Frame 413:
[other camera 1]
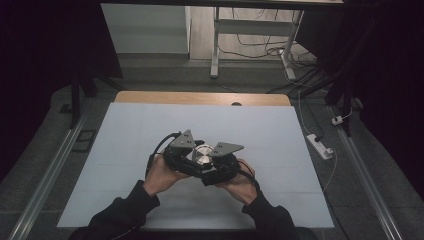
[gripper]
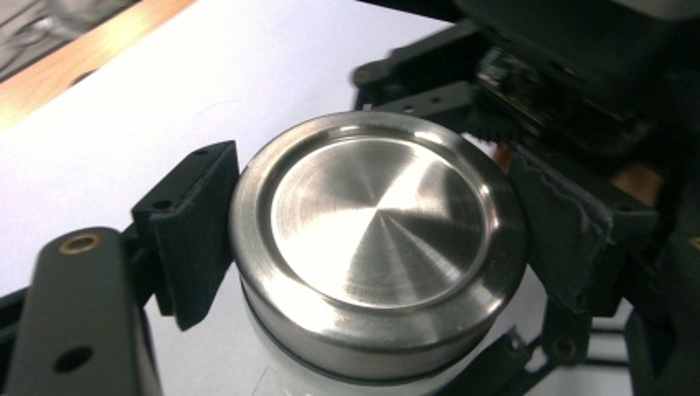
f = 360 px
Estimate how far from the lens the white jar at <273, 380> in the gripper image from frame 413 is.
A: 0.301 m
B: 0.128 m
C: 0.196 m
C: 0.196 m
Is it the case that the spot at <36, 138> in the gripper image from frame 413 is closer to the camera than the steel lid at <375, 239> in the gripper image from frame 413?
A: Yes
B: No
B: No
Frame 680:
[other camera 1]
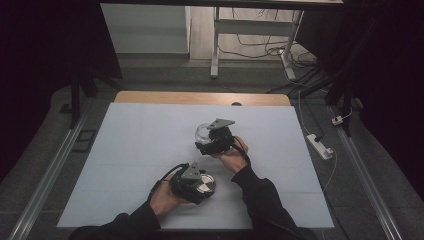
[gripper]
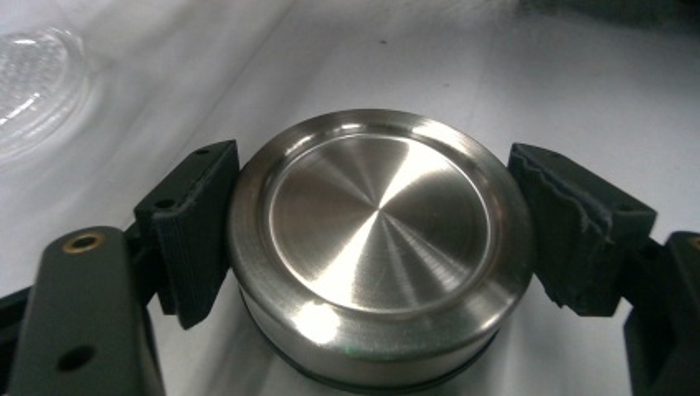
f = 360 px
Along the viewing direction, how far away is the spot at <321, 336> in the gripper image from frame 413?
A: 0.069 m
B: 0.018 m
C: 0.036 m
A: 0.069 m
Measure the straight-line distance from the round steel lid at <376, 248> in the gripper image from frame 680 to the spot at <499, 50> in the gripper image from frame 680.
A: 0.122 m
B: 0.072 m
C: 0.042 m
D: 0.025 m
A: 0.122 m
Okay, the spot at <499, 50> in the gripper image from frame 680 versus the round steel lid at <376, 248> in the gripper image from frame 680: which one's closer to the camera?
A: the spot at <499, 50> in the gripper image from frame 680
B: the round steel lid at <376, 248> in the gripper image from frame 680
B: the round steel lid at <376, 248> in the gripper image from frame 680
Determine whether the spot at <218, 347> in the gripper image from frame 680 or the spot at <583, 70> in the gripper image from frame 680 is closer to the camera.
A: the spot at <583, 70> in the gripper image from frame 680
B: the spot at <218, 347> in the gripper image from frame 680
B: the spot at <218, 347> in the gripper image from frame 680
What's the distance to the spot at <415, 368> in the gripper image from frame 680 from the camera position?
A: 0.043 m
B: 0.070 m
B: 0.070 m
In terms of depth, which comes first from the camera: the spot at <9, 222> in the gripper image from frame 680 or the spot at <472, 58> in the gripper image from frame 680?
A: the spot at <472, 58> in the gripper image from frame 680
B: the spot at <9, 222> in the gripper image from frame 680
B: the spot at <9, 222> in the gripper image from frame 680
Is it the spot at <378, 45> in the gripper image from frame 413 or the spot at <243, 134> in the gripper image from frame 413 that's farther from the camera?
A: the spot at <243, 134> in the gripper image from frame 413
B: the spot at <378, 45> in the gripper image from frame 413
B: the spot at <378, 45> in the gripper image from frame 413
